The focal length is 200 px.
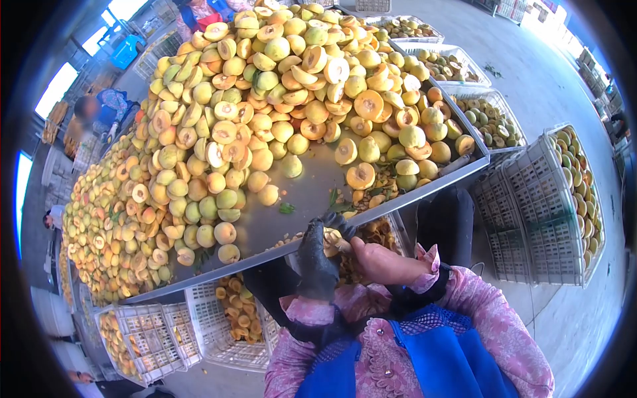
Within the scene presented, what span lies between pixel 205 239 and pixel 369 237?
485 mm

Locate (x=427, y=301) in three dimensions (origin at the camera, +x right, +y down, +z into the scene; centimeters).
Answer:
(17.1, 16.7, 29.2)

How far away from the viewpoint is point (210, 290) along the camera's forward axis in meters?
0.75

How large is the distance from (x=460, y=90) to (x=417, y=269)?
87.9 centimetres

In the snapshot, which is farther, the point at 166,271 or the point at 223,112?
the point at 166,271

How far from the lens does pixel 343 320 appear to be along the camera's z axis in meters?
0.35

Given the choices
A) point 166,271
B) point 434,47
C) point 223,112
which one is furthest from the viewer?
point 434,47

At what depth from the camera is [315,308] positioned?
1.028ft

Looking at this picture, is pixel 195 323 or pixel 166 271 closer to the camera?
pixel 166 271

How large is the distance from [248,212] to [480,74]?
1269mm

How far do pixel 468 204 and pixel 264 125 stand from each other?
0.54 metres

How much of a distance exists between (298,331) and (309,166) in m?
0.39

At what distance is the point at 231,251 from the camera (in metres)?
0.44

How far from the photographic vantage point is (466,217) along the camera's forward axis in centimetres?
38.5

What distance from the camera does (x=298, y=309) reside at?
12.22 inches

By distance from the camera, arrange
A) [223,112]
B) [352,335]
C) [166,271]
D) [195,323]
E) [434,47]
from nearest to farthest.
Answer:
[352,335] → [223,112] → [166,271] → [195,323] → [434,47]

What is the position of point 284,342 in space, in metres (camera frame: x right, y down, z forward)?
(-0.078, 0.247, 0.298)

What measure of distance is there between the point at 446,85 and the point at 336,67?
2.103 ft

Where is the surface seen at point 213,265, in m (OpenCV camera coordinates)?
(-0.320, 0.169, 0.486)

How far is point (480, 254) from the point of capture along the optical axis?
2.552 feet

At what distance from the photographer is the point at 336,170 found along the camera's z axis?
50.7cm

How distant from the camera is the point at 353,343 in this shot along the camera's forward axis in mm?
236

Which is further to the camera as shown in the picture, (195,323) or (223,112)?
(195,323)
